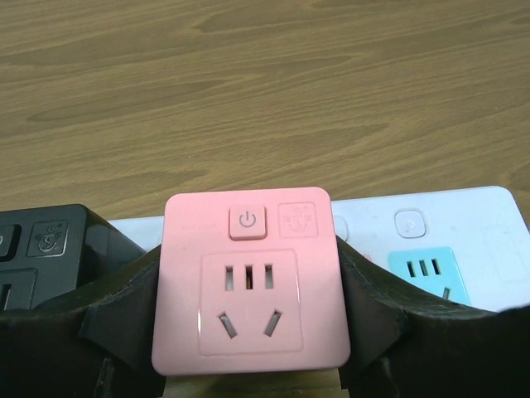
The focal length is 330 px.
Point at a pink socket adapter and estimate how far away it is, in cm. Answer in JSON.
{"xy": [252, 283], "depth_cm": 10.9}
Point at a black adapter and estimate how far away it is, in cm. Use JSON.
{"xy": [50, 248], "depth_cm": 10.3}
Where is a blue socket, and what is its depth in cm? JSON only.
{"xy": [431, 272], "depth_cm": 15.2}
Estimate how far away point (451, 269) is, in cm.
15.2
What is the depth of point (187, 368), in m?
0.096
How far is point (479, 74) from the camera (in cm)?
23.1
